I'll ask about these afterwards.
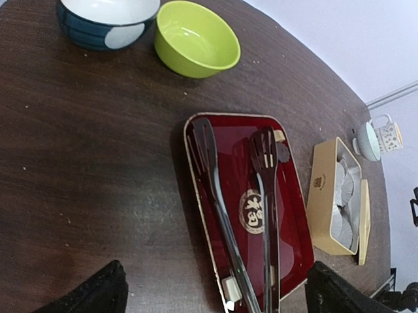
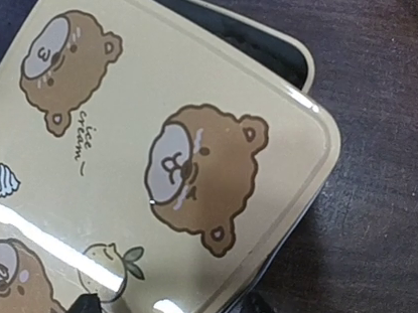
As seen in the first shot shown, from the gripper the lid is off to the right.
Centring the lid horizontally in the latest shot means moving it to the right.
